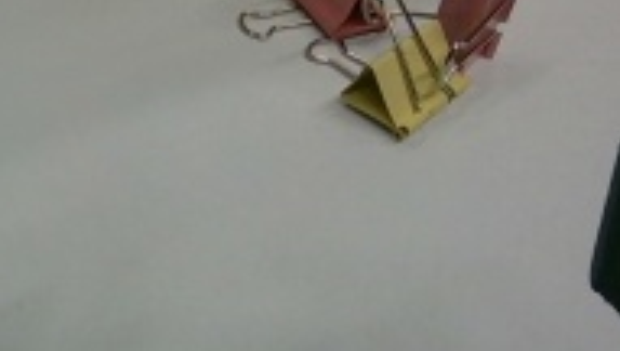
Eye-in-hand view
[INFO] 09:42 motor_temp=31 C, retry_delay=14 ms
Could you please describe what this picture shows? A few binder clips, one yellow and the others reddish, sit on a plain pale surface, with part of a dark object at the right edge.
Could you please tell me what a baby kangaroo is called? A joey
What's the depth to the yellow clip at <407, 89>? 0.246 metres.
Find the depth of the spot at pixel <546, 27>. 0.310 metres.
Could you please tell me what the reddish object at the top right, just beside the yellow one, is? A binder clip
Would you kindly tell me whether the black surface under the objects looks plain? It looks plain, but it's pale grey or white, not black.
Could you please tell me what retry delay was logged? The logged retry delay was 14 ms.
